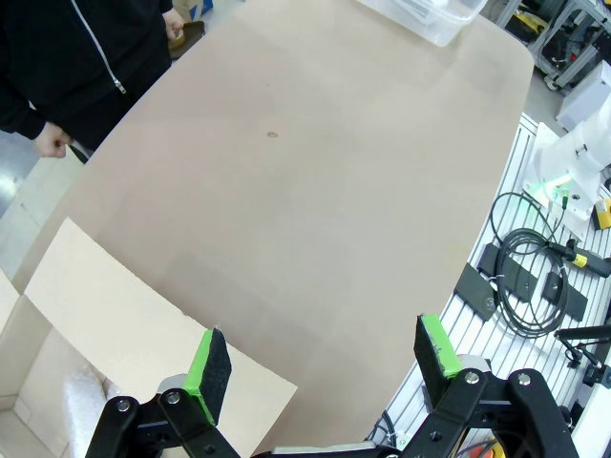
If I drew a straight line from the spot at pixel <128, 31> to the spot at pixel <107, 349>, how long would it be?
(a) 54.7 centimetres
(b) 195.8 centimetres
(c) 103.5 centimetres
(a) 54.7 centimetres
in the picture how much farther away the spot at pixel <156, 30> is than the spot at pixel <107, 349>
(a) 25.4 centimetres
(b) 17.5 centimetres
(a) 25.4 centimetres
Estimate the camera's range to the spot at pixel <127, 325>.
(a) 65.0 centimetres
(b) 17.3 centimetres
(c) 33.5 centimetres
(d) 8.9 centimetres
(c) 33.5 centimetres
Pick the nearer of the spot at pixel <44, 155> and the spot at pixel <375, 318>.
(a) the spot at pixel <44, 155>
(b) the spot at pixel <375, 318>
(b) the spot at pixel <375, 318>
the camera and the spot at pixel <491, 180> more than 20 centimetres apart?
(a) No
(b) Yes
(b) Yes
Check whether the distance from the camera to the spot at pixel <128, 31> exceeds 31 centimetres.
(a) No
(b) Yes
(b) Yes
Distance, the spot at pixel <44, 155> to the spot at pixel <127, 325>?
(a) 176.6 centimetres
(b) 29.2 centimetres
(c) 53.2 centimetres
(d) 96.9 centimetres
(c) 53.2 centimetres
